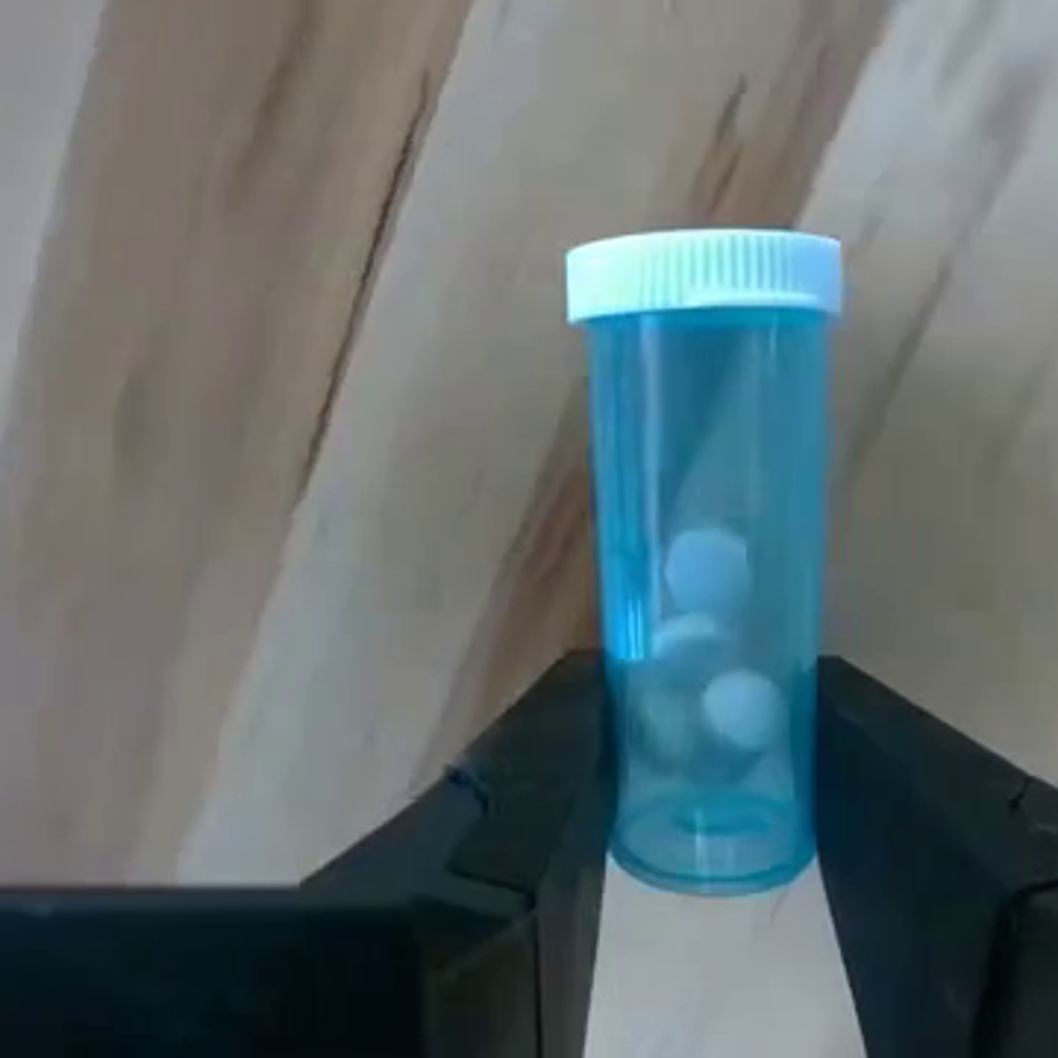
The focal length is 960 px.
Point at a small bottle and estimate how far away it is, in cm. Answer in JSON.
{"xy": [703, 307], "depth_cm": 8.5}
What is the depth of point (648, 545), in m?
0.091
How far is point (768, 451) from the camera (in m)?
0.089
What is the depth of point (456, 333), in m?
0.115
